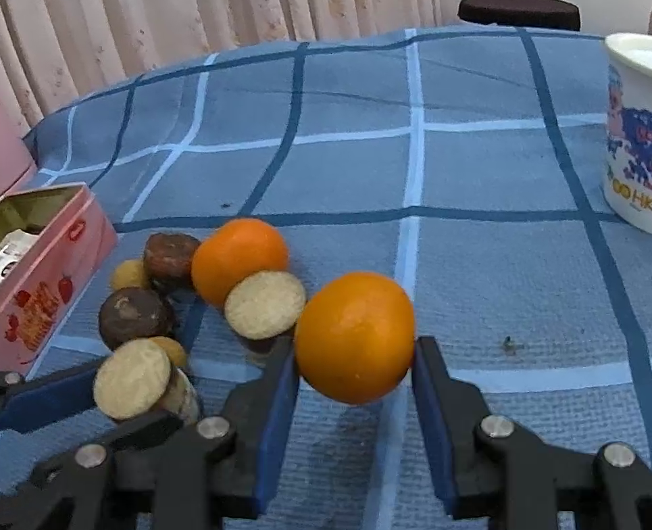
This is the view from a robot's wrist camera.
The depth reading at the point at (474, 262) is 18.9 cm.
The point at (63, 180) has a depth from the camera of 39.7 cm.
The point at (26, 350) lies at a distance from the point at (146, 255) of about 10.1 cm.
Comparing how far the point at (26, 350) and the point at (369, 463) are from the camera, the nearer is the point at (369, 463).
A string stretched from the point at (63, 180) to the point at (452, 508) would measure 48.3 cm.
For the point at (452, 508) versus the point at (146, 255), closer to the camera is the point at (452, 508).
